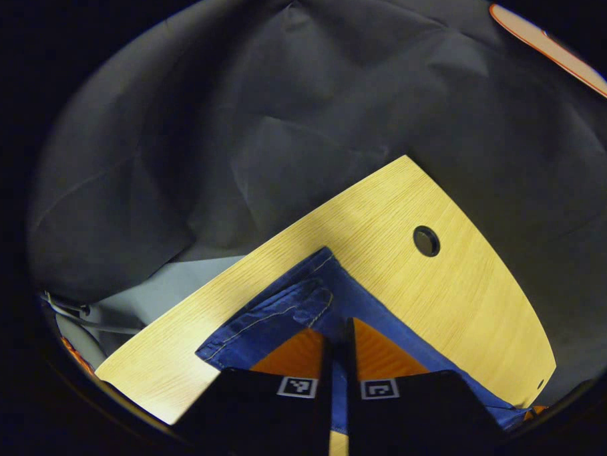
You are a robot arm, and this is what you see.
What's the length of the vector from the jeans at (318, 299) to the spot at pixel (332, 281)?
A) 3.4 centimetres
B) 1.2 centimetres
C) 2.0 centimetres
A
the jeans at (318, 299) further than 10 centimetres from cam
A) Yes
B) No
A
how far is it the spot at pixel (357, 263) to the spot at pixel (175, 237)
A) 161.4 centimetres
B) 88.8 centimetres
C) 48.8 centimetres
B
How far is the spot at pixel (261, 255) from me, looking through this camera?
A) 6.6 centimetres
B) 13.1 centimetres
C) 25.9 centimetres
C
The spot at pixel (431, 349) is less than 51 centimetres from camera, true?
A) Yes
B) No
A
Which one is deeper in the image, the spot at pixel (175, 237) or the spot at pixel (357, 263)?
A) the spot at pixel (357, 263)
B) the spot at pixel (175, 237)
B
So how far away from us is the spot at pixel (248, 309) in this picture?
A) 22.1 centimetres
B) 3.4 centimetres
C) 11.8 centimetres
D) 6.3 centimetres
A
